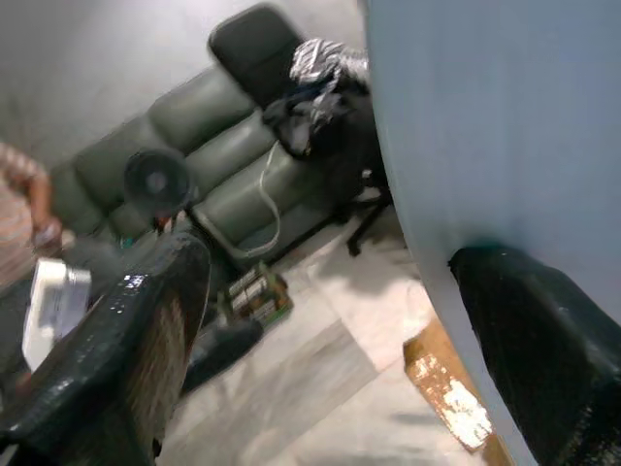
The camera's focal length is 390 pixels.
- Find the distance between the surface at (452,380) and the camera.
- about 93.8 cm
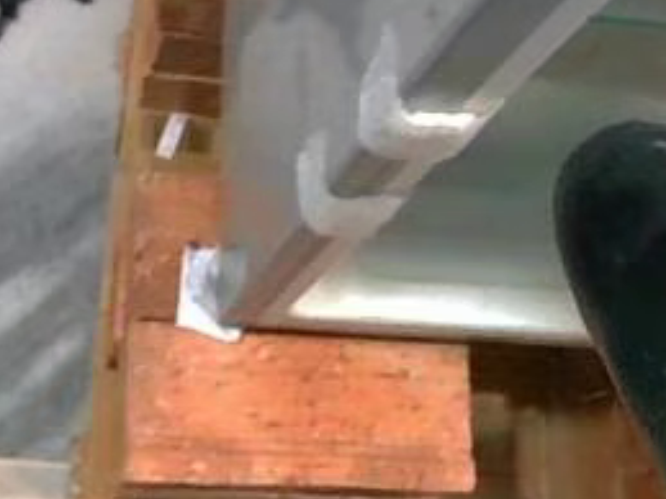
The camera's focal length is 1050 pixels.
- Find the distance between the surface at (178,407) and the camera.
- about 59.1 cm
